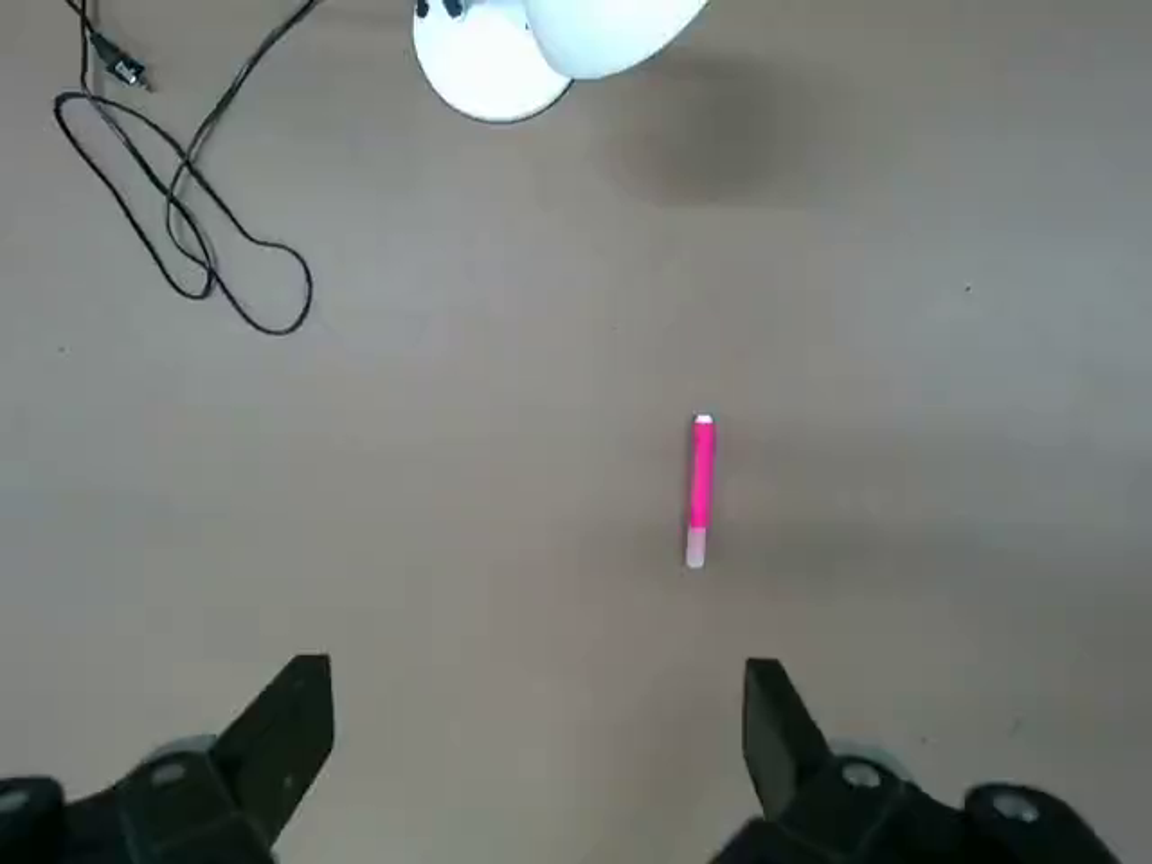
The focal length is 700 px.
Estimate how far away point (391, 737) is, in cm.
64.9
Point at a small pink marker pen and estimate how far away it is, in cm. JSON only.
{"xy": [702, 427], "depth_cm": 59.1}
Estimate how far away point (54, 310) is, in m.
0.611
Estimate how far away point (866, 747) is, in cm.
63.5
